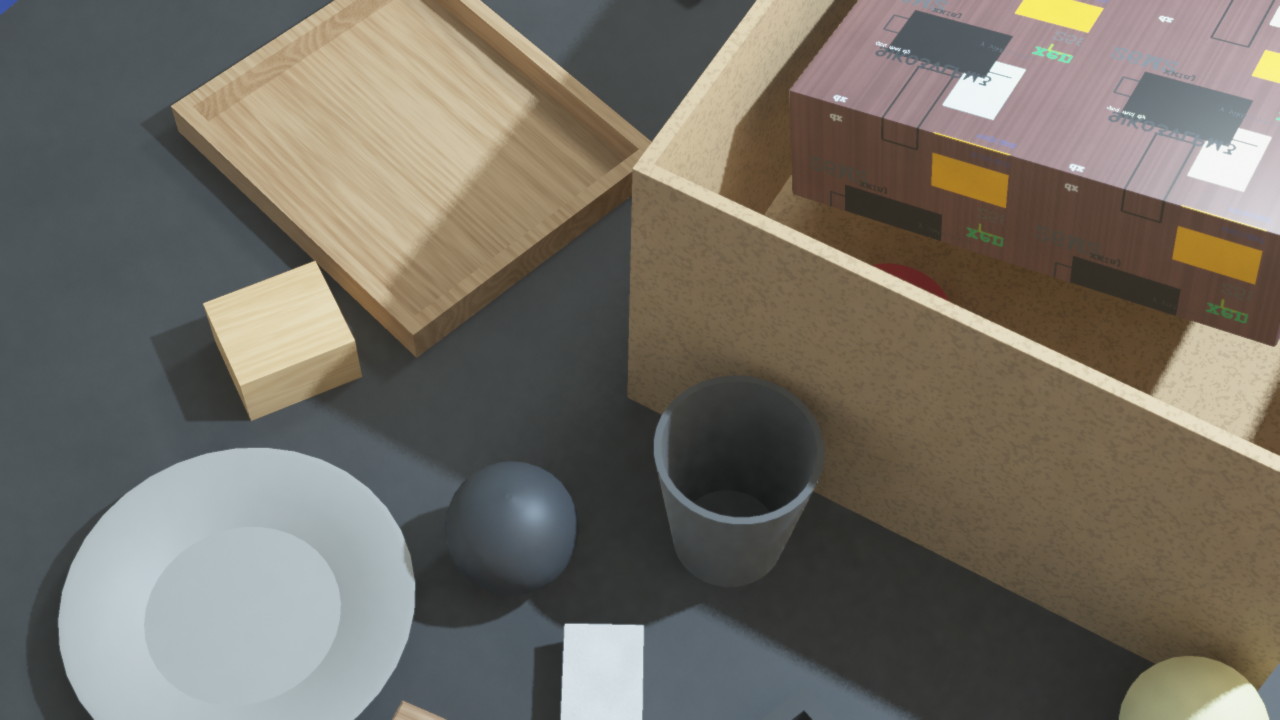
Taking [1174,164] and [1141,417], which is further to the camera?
[1174,164]

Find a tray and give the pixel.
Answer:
(415, 153)

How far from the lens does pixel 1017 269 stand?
0.906 meters

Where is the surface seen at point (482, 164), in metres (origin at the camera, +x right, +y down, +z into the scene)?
(-0.078, -0.097, 0.934)

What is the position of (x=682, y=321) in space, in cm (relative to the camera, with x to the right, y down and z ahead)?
(1.8, -1.6, 79.0)

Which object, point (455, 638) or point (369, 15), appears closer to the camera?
point (455, 638)

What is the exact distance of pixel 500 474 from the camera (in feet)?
2.568

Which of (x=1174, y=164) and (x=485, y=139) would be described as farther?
(x=485, y=139)

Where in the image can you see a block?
(283, 340)

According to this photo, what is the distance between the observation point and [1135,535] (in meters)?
0.734

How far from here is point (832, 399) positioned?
77.5 cm

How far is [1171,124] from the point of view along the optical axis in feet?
2.444

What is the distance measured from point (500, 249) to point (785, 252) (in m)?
0.230

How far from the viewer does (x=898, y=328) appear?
2.334ft

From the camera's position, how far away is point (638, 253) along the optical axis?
2.518 feet

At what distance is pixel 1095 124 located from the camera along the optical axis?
2.456ft

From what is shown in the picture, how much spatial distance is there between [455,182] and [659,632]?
258mm

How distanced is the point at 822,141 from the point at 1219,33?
170mm

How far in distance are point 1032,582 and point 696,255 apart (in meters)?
0.207
